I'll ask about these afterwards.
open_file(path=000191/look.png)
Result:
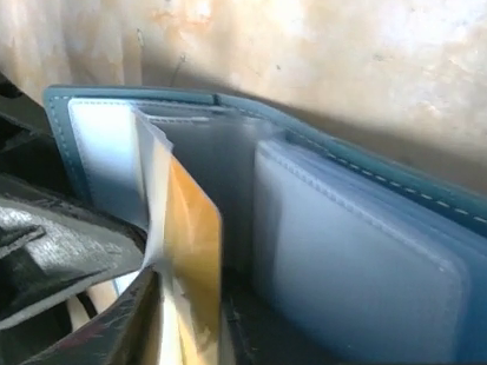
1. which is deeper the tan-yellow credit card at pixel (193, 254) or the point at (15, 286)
The more distant is the point at (15, 286).
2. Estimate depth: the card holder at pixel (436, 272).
About 0.072 metres from the camera.
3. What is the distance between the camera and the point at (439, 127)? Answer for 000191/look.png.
It's 0.088 metres away.
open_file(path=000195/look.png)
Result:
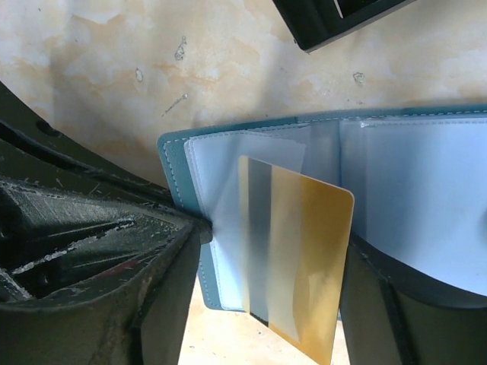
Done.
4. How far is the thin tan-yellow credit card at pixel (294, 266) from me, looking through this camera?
Its depth is about 0.132 metres.
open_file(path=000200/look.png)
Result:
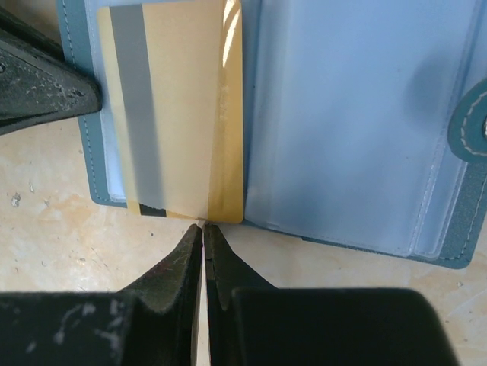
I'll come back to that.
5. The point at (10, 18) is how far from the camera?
Estimated at 0.116 metres.
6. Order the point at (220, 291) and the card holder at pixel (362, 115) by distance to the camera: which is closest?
the point at (220, 291)
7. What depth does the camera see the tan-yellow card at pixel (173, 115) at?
0.126 metres from the camera.
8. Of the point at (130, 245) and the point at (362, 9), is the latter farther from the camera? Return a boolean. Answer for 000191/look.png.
False
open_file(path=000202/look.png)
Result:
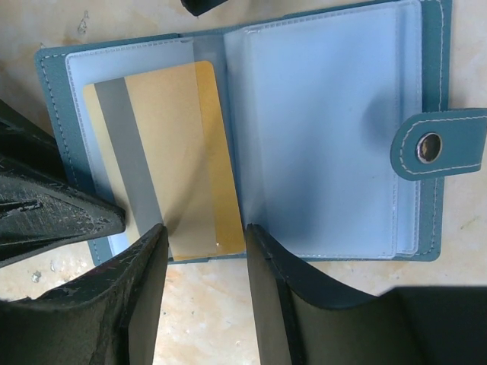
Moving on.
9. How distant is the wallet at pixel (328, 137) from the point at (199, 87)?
That's roughly 0.054 metres.
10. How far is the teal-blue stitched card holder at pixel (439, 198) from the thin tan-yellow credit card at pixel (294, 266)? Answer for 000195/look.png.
Roughly 0.063 metres.
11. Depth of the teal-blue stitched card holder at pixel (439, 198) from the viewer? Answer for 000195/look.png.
Roughly 0.121 metres.
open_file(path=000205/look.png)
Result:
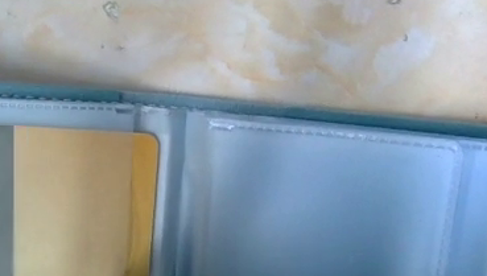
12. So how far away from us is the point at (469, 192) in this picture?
That's 0.130 metres.
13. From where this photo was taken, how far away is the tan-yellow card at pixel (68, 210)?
The depth is 0.139 metres.
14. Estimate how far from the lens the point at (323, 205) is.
Around 0.136 metres.
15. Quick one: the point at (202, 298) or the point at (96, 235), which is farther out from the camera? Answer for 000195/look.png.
The point at (202, 298) is the more distant one.
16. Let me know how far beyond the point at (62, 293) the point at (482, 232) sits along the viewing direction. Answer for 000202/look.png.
0.073 metres behind.
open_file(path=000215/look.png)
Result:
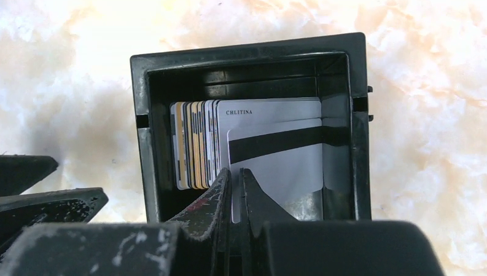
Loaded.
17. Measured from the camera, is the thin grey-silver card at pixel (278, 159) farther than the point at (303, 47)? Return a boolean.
True
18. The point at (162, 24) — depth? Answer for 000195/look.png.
0.150 metres, roughly.
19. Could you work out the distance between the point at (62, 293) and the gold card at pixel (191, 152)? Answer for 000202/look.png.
approx 0.079 metres
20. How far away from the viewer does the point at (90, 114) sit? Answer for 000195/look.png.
About 0.177 metres from the camera.
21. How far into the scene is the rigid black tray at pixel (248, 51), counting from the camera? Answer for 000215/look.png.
The rigid black tray at pixel (248, 51) sits about 0.132 metres away.
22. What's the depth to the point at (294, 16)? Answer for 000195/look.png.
Close to 0.096 metres.
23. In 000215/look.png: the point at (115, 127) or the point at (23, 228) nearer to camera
The point at (23, 228), it seems.
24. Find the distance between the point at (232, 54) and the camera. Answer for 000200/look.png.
I'd estimate 0.114 metres.
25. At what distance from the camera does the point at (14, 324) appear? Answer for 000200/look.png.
Looks like 0.029 metres.
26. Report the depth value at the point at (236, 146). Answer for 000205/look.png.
Depth: 0.139 metres.
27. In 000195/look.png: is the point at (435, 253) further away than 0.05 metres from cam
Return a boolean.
True
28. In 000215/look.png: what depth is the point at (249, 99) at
It's roughly 0.151 metres from the lens.
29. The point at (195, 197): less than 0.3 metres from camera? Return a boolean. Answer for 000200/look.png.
True
